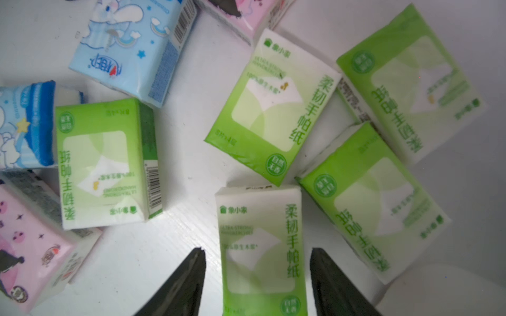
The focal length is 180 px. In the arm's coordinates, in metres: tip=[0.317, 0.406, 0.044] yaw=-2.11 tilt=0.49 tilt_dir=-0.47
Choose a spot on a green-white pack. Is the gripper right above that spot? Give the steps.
Green-white pack: at (261, 218)
Going straight down, the gripper lands at: (254, 258)
Error right in the image ≈ 0.003 m
Error up in the image ≈ 0.020 m
Image right, in the arm's axes = (cos(yaw), sin(yaw)) = (cos(-2.11), sin(-2.11)) = (-0.513, -0.858)
Image up, in the arm's axes = (-sin(yaw), cos(yaw)) = (0.858, -0.513)
Move = error right · image right + error up · image up = 0.003 · (-0.513, -0.858) + 0.020 · (0.858, -0.513) = (0.016, -0.013) m
New position = tip + move = (0.317, 0.406) + (0.016, -0.013) = (0.333, 0.393) m
Length of the move = √(0.016² + (-0.013)²) = 0.021 m
Lined up (within 0.02 m)? 0.021 ≥ 0.02, so no
